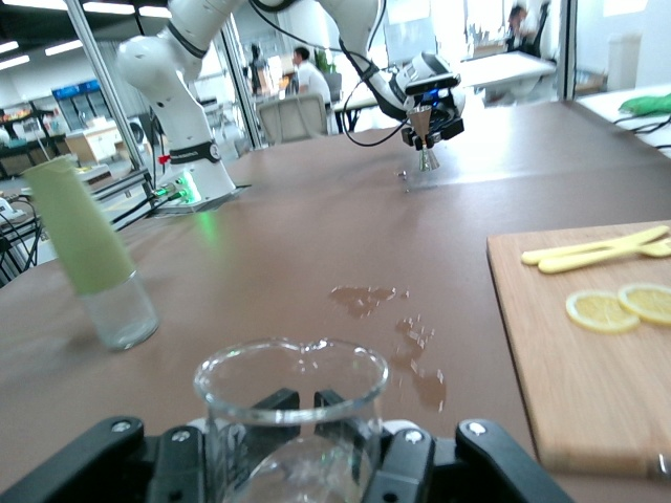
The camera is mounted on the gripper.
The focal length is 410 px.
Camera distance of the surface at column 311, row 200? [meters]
roughly 0.909 meters
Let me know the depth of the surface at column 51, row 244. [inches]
roughly 18.0 inches
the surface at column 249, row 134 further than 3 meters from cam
no
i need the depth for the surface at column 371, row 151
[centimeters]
roughly 122.4 centimeters
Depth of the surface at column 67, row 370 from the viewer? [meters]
roughly 0.492 meters
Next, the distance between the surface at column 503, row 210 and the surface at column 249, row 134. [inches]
roughly 49.7 inches
